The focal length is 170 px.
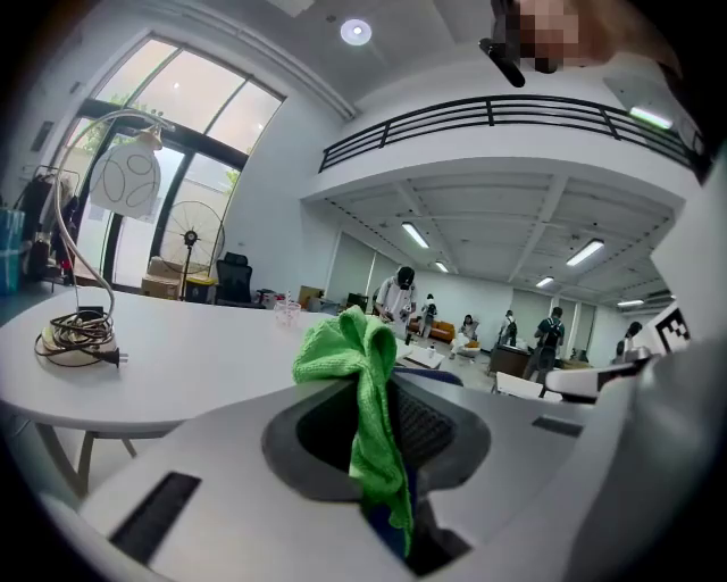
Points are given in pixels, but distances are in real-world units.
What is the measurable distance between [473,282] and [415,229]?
10.545 feet

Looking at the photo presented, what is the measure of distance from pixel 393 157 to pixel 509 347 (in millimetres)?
4154

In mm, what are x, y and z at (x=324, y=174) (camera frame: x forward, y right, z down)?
(2643, -759, -2053)

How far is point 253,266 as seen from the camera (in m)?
2.602

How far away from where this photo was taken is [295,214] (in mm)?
2989

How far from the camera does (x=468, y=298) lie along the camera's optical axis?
4.915 metres

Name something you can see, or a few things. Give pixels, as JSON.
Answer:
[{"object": "cloth", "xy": [360, 385]}]

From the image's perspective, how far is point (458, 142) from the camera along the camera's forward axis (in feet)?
4.231

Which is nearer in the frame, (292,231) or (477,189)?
(477,189)

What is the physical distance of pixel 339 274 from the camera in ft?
13.587

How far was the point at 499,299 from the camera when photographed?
14.708ft

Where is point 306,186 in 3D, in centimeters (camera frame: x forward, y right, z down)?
(296.0, -119.8, -203.6)

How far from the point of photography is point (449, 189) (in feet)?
6.876

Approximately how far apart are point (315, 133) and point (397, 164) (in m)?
2.578

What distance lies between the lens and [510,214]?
6.815 feet

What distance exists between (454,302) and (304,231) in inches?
183.91

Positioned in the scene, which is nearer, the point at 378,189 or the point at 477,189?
the point at 477,189

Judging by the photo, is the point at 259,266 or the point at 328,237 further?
the point at 328,237
